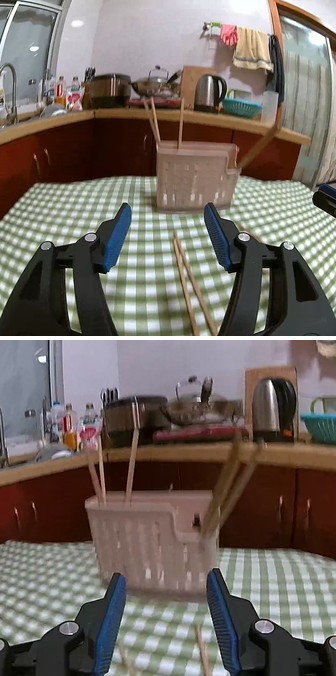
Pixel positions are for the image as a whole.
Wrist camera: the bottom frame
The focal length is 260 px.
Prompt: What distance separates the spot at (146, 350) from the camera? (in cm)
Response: 138.8 cm.

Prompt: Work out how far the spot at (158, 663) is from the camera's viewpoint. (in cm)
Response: 24.0 cm.

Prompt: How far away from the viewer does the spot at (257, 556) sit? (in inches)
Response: 18.4 in.

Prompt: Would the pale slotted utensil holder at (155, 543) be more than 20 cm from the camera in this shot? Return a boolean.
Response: True

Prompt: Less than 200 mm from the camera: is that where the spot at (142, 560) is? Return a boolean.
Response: False

